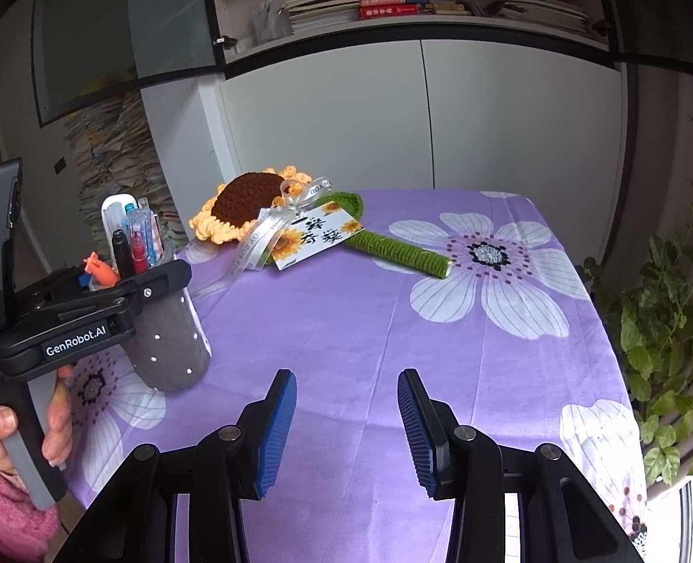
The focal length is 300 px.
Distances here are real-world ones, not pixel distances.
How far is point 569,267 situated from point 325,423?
307 millimetres

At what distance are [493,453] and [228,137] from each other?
87.9 centimetres

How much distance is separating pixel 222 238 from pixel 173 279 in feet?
0.797

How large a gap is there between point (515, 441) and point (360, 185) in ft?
2.279

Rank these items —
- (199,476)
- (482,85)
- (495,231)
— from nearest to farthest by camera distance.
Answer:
1. (199,476)
2. (495,231)
3. (482,85)

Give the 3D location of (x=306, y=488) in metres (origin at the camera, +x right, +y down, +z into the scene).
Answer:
(-0.025, 0.125, 0.148)

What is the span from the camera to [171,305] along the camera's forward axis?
17.6 cm

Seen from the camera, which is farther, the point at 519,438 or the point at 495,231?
the point at 495,231

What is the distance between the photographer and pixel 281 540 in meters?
0.120

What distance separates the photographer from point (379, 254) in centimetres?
33.0

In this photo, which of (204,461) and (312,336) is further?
(312,336)

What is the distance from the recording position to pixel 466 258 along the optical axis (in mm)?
318

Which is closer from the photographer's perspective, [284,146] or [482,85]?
[482,85]

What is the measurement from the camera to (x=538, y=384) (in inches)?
6.92

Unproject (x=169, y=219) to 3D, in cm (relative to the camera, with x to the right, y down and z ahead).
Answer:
(-68.2, -24.8, 99.6)

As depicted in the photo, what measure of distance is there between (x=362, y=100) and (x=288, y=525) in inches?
29.20

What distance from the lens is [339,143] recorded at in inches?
26.98

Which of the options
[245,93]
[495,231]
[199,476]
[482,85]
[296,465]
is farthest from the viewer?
[245,93]

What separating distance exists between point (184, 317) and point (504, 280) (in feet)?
0.960

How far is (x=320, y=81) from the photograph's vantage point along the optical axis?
591mm

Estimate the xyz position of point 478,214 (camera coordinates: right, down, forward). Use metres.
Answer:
(0.193, -0.101, 0.403)

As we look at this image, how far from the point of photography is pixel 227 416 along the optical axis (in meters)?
0.197

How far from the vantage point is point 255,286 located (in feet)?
1.096
